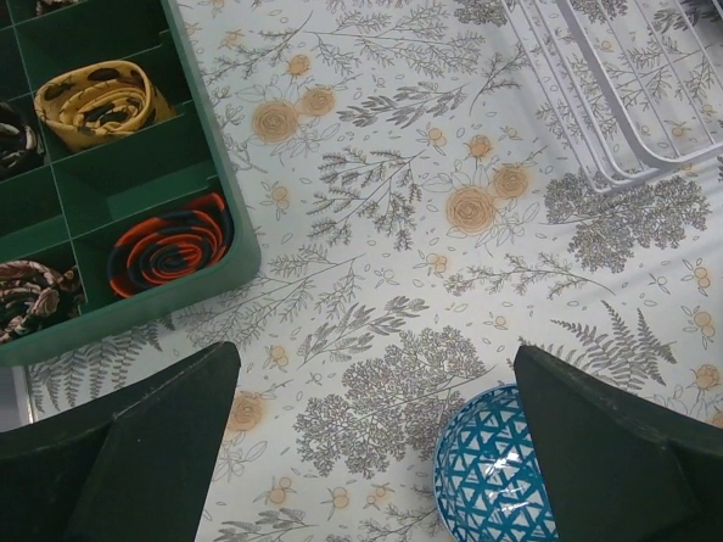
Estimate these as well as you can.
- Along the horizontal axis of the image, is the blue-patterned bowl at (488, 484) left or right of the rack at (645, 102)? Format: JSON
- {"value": "left"}
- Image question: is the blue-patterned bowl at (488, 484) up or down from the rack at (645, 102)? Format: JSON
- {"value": "down"}
